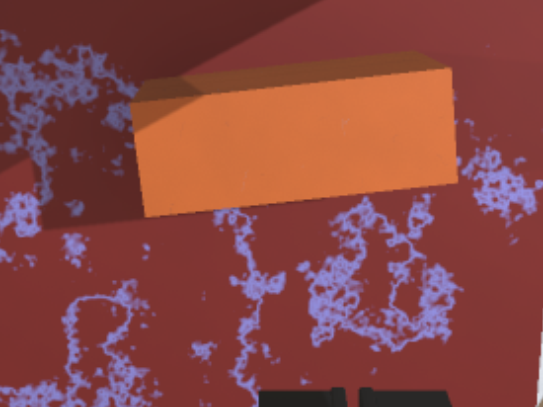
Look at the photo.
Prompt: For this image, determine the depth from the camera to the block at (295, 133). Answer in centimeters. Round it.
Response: 35 centimeters.

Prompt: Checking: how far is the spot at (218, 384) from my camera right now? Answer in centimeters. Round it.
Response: 45 centimeters.

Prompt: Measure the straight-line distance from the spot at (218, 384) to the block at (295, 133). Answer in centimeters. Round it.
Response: 16 centimeters.

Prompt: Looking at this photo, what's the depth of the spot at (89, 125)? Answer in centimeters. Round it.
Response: 41 centimeters.

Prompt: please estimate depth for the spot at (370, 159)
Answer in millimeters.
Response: 353 millimeters.

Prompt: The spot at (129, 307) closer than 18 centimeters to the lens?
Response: No.

